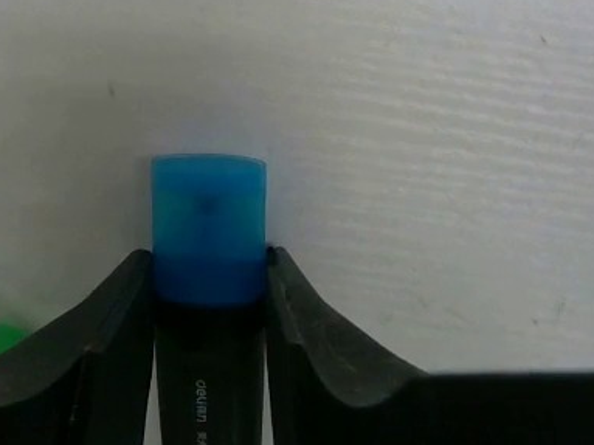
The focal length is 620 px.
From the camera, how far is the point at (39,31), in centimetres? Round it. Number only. 13
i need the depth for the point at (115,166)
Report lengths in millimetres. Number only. 141
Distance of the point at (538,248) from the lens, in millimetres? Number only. 151
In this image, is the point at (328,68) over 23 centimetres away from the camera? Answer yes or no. no
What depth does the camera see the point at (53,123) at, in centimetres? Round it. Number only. 14
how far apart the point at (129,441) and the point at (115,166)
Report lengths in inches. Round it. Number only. 3
